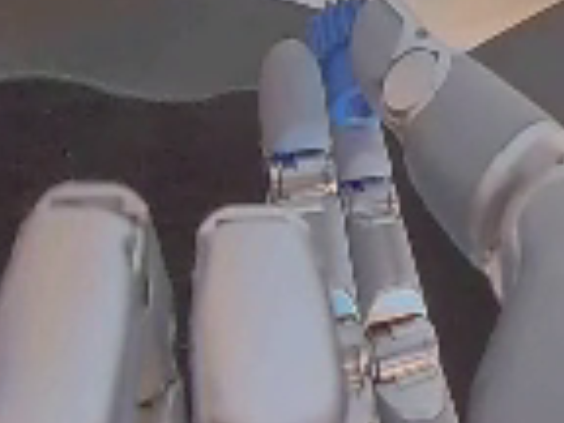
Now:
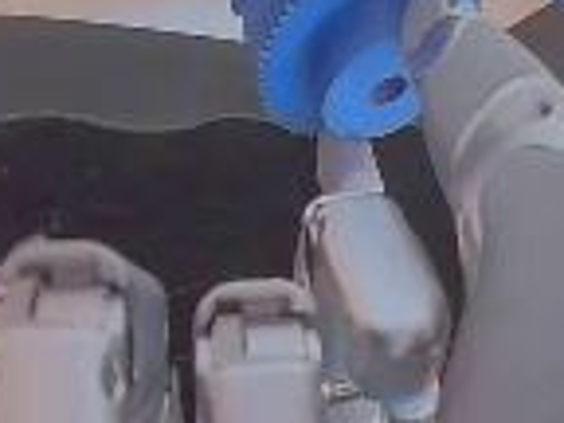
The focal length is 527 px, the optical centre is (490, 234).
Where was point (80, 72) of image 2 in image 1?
[91, 22]
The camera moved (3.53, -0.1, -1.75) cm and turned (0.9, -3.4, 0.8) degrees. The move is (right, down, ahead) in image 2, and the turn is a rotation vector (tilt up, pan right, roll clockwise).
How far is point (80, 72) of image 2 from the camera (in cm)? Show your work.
In image 1: (91, 22)
Lens distortion: too large to triangulate
Estimated depth ≈ 16.0 cm
